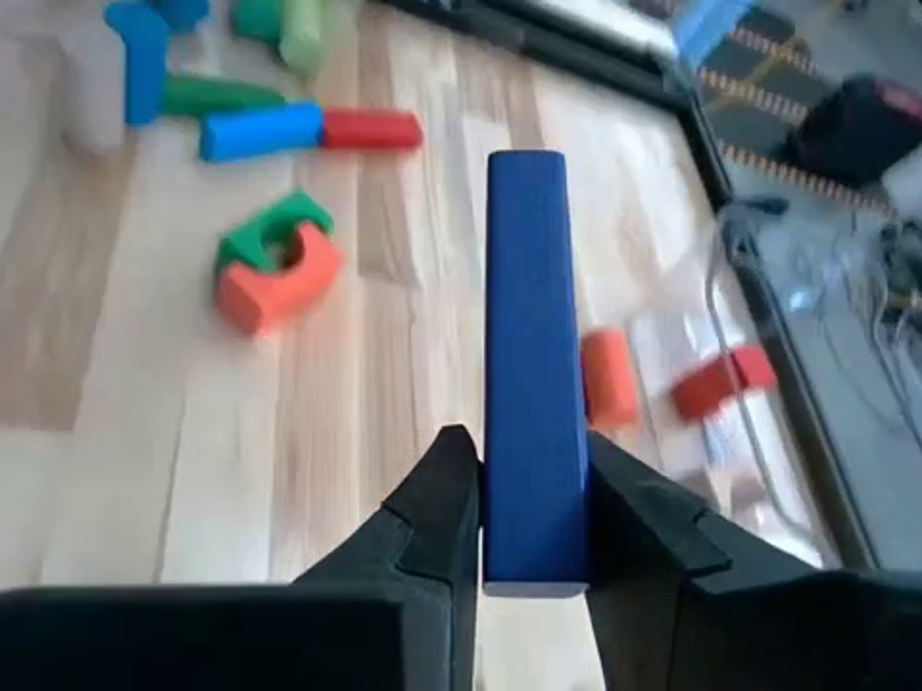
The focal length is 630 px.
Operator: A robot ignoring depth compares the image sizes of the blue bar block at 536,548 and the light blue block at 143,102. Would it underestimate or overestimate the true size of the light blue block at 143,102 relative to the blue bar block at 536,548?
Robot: Underestimate
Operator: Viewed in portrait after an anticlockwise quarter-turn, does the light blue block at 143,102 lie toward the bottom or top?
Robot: Bottom
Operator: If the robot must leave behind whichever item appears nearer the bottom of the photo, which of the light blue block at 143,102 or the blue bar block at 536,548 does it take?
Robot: The light blue block
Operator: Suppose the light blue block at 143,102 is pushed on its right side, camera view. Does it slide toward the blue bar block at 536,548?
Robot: No
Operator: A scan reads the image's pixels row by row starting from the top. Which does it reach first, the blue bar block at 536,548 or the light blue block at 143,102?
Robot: The light blue block
